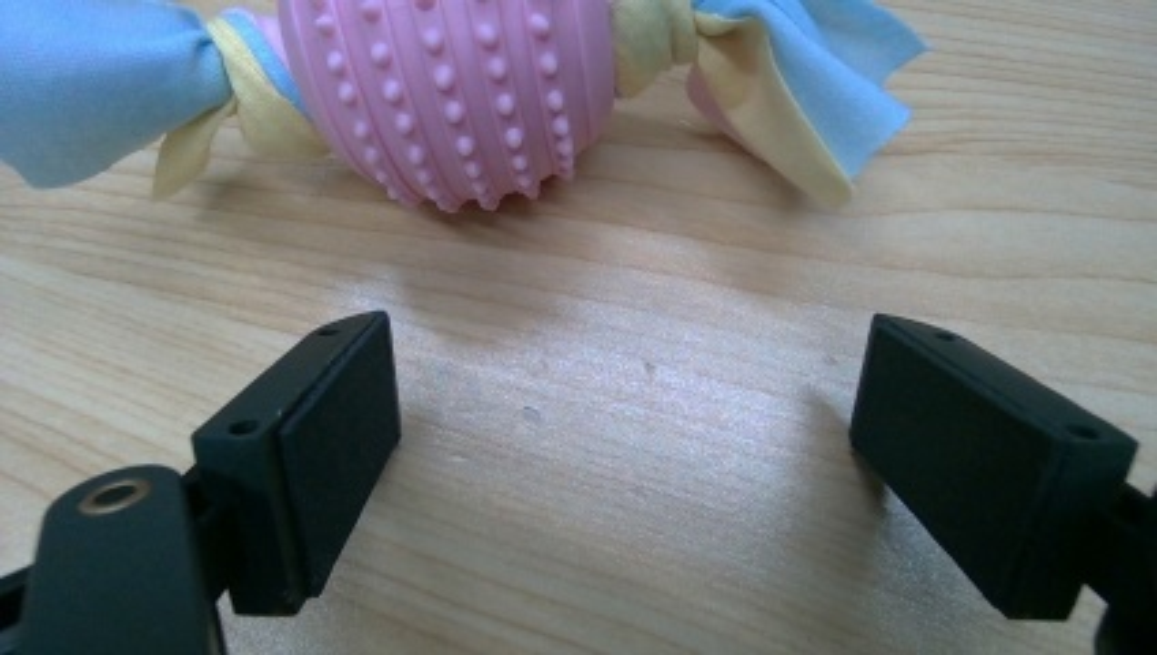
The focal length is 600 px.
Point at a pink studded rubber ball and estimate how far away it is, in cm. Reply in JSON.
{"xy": [459, 88], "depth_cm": 8.5}
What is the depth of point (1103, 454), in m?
0.06
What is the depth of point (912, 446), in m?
0.08
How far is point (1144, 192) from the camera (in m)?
0.13
